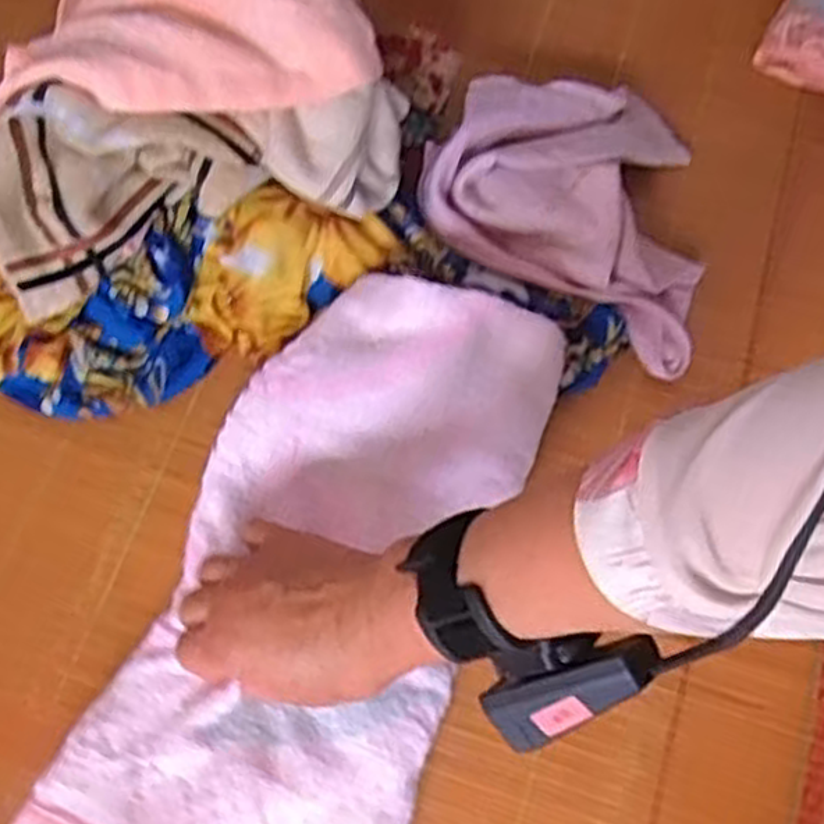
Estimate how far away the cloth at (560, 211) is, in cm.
61.1
